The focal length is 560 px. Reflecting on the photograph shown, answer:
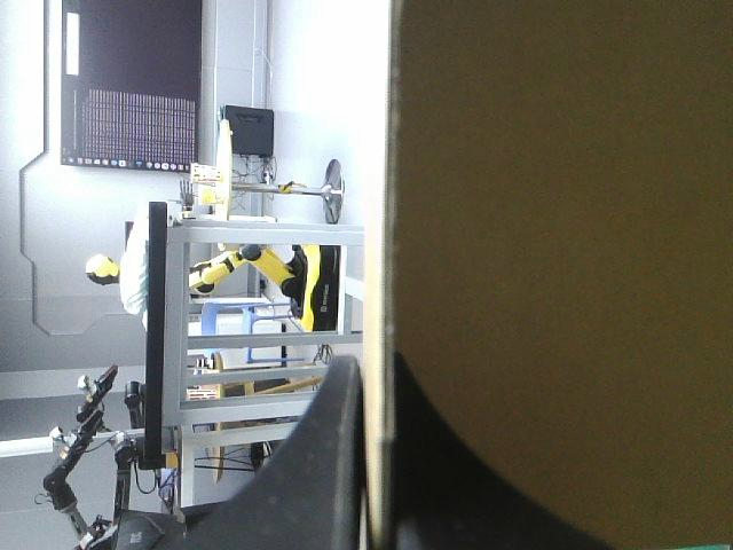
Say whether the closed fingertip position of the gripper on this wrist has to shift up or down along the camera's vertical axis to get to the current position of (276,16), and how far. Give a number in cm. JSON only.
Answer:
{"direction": "up", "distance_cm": 212.1}

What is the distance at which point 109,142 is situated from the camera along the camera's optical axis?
5113 millimetres

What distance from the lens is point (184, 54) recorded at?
205.62 inches

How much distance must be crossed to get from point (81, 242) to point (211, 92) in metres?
1.799

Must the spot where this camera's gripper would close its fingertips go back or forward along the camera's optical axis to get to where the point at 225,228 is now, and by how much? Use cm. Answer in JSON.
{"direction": "forward", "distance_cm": 159.6}

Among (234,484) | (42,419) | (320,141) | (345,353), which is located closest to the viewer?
(234,484)

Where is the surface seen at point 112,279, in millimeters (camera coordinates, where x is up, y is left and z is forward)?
(-172, 1315, 3009)

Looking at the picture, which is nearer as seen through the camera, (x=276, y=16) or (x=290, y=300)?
(x=290, y=300)

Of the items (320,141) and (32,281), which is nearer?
(320,141)

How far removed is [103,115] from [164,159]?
2.043 ft

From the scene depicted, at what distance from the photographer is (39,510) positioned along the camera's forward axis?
371.6cm

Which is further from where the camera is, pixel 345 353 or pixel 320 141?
pixel 320 141

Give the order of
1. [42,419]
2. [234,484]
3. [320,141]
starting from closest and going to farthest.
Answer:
[234,484], [320,141], [42,419]

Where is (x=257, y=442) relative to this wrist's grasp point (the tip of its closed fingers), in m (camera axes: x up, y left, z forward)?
(-0.654, 0.368, 1.864)

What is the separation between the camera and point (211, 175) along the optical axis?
3.251 m

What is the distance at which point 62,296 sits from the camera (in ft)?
16.857

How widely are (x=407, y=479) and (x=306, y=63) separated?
4466mm

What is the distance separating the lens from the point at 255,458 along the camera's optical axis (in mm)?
2178

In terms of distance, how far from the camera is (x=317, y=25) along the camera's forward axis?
13.134 feet

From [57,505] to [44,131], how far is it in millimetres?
4146

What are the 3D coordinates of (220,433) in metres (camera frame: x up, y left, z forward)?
(-0.623, 0.471, 1.893)

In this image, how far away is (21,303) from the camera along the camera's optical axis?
198.69 inches

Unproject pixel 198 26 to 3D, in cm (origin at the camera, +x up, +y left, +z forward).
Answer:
(201.5, 149.8, 523.3)

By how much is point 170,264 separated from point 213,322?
9.025 ft

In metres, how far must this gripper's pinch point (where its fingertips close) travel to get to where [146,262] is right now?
1.624

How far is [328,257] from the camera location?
323.3 centimetres

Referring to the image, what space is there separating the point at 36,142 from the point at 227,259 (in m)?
2.865
